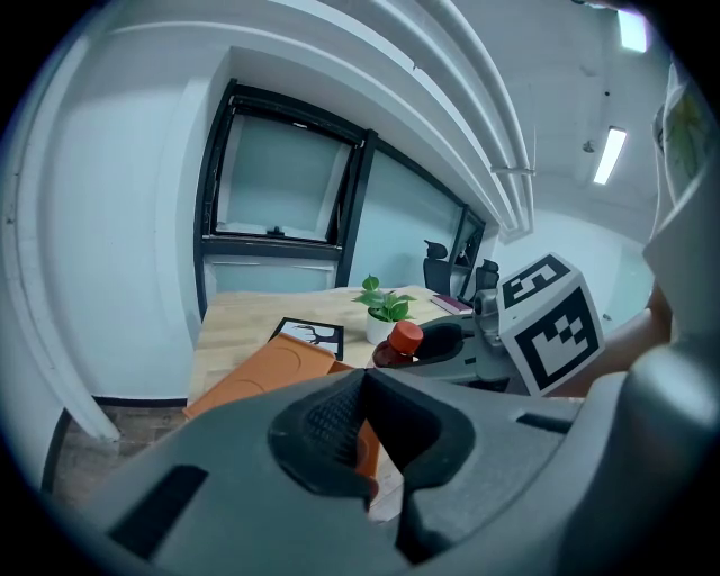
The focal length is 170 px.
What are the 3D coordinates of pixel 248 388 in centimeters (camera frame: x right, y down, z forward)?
(-18.0, 16.0, 21.6)

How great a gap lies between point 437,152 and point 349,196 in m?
0.769

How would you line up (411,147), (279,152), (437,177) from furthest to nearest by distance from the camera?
(437,177)
(411,147)
(279,152)

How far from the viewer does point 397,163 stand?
125.4 centimetres

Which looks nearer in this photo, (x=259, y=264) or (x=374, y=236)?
(x=259, y=264)

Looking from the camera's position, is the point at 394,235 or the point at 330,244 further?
the point at 394,235

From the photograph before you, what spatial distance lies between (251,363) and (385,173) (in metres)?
1.499

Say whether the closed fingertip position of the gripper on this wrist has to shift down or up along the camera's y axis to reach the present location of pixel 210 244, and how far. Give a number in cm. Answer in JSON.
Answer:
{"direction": "up", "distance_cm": 28.5}

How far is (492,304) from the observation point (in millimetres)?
127

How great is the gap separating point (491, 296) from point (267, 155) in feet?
4.223

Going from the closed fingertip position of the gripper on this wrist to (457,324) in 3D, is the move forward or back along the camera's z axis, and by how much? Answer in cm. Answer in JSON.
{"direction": "forward", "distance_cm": 6.1}

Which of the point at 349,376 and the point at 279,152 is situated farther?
the point at 279,152

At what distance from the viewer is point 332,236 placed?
49.88 inches

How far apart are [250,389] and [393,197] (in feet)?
5.102

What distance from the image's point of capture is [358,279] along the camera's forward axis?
4.837 feet

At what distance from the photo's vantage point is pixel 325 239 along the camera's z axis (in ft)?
4.266

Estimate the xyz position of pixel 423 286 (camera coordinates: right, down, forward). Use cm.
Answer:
(78.4, -1.9, 209.1)

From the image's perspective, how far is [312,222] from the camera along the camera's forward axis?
119.8 centimetres

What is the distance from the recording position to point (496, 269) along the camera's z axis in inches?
91.04

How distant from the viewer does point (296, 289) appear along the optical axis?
1174 mm

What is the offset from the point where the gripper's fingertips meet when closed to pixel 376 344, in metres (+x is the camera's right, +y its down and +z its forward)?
(0.037, 0.126, 0.409)

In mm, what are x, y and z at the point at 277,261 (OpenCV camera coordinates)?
(-541, -169, 1016)

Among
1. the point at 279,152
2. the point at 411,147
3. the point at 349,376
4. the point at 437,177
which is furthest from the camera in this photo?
the point at 437,177

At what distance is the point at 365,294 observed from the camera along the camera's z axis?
474mm

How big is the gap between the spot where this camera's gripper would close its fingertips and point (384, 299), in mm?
367

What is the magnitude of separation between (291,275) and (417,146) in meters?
1.325

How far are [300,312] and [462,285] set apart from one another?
313.7 cm
